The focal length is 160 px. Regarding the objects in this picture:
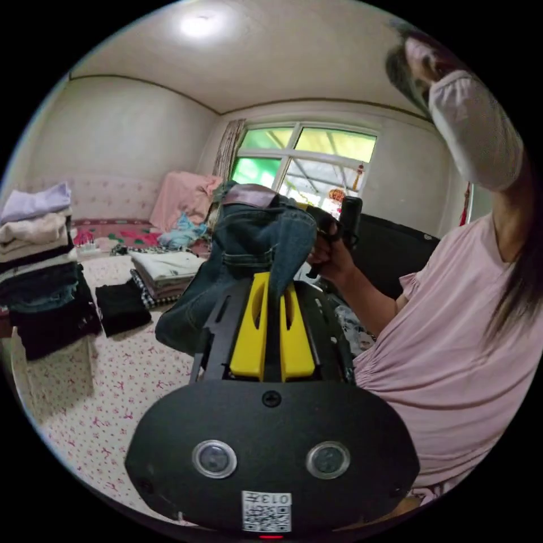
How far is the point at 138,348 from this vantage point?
0.374 metres

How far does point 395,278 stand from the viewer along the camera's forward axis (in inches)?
37.06

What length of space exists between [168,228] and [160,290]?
1.701 metres

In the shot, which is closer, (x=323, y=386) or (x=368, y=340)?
(x=323, y=386)

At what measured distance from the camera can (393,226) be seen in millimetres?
947

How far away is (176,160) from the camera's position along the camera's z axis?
1.845 meters

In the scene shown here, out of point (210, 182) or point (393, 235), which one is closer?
point (393, 235)

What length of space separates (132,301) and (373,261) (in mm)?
1426

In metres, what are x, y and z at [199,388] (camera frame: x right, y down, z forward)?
(-0.028, 0.042, 0.046)

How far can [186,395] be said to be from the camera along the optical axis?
0.044 meters

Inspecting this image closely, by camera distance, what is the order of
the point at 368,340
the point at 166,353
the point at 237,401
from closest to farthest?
the point at 237,401 < the point at 166,353 < the point at 368,340

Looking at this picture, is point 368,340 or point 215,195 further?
point 215,195

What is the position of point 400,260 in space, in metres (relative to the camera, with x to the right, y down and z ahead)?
(0.902, -0.110, 0.921)

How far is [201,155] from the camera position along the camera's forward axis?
2120mm

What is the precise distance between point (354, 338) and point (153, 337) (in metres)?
1.031

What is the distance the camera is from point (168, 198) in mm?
1821

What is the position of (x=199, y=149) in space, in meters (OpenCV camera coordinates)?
(-1.260, -2.164, 2.030)

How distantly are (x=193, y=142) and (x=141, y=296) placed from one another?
9.032ft

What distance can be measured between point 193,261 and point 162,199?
76.58 inches

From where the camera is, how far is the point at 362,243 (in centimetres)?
109.5

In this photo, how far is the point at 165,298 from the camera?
1.957 feet

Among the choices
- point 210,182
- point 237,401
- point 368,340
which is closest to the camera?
point 237,401

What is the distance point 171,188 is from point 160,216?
0.433 meters
